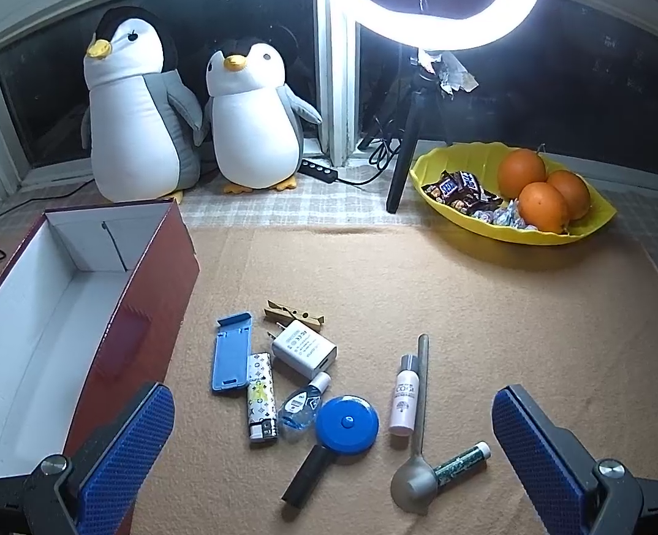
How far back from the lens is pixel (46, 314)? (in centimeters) About 35.7 centimeters.
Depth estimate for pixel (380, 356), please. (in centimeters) About 34.1 centimeters.
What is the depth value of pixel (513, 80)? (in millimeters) About 503 millimeters.
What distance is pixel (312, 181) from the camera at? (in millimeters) About 547 millimeters.
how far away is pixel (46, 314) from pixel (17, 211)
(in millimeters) About 373 millimeters.
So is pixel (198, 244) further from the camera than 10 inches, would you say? Yes.
